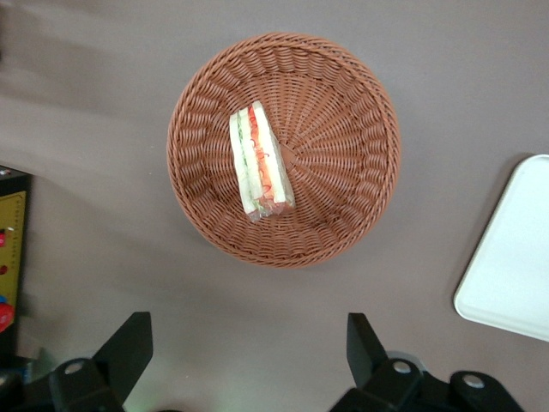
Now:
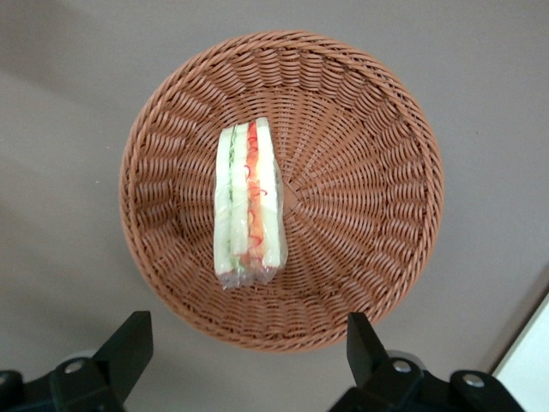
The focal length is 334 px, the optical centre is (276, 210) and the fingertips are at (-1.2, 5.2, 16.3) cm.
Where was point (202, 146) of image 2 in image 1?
[218, 131]
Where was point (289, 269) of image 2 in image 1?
[300, 208]
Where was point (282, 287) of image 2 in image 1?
[298, 222]
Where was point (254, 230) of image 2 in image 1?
[264, 181]
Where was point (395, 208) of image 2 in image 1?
[368, 146]
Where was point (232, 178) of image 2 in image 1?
[244, 150]
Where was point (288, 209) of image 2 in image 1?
[290, 163]
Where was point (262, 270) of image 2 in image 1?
[275, 206]
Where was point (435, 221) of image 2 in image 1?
[397, 151]
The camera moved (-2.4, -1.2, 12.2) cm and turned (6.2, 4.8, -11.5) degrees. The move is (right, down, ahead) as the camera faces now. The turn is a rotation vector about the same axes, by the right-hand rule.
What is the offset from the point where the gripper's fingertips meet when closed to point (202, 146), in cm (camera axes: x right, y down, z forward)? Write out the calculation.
In image 1: (218, 131)
Lens distortion: small
Without the rotation = (218, 131) rotated by (-6.2, -4.8, 11.5) degrees = (204, 155)
Disparity in y = 155 - 146 = 9 px, too small to triangulate
Depth by eye ≈ 33.7 cm
Right of the camera = (x - centre x) × depth / focal length = (202 - 276) × 33.7 / 334 = -7.5 cm
Down from the camera = (y - centre y) × depth / focal length = (146 - 210) × 33.7 / 334 = -6.5 cm
Offset = (right, down, depth) - fingertips = (-7.5, -6.5, 33.7) - (-1.2, 5.2, 16.3) = (-6.3, -11.7, 17.4) cm
If I closed now, would that point be between the fingertips? no
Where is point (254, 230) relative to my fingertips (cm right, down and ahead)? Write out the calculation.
In image 1: (264, 181)
Lens distortion: small
Without the rotation = (264, 181) rotated by (-6.2, -4.8, 11.5) degrees = (239, 212)
Disparity in y = 212 - 230 = -18 px
Pixels from centre = 212 - 210 = 2 px
Depth = (focal length × move down - pixels from centre × move ahead) / disparity = (334 × (-1.2) - 2 × 12.2) / (-18) = (-400.8 - 24.4) / (-18) = -425.2 / (-18) = 23.6 cm
Right of the camera = (x - centre x) × depth / focal length = (254 - 276) × 23.6 / 334 = -1.6 cm
Down from the camera = (y - centre y) × depth / focal length = (230 - 210) × 23.6 / 334 = 1.4 cm
Offset = (right, down, depth) - fingertips = (-1.6, 1.4, 23.6) - (-1.2, 5.2, 16.3) = (-0.4, -3.8, 7.3) cm
If I closed now, would that point be between the fingertips? no
